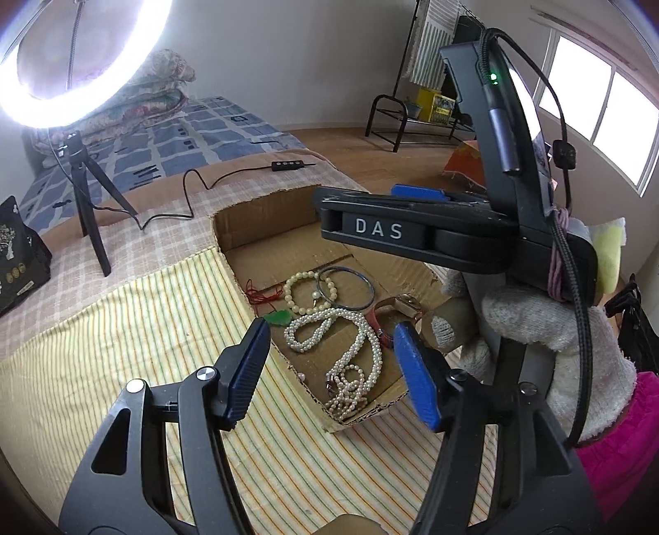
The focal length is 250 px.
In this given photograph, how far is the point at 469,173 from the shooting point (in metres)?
1.351

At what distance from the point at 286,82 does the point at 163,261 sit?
1592 mm

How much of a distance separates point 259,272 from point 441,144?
2.510 m

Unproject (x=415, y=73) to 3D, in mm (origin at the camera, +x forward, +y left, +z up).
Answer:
(1384, -609, 1332)

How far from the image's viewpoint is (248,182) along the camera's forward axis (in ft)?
1.445

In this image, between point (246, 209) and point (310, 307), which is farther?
point (246, 209)

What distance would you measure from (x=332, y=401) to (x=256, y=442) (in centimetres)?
7.7

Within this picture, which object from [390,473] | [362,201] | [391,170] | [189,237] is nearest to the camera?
[362,201]

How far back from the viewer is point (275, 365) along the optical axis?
0.724 feet

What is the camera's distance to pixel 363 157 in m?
1.475

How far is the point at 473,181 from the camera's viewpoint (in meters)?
1.351

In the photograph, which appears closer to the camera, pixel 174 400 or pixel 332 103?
pixel 174 400

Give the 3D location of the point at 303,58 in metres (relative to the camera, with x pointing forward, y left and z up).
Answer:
(1.279, 0.175, 1.325)

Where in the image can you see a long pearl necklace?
(360,331)

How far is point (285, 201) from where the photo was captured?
321 mm

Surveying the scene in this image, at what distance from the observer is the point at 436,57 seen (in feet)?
4.429

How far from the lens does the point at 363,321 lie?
0.247 m

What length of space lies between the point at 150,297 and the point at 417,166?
1675 mm
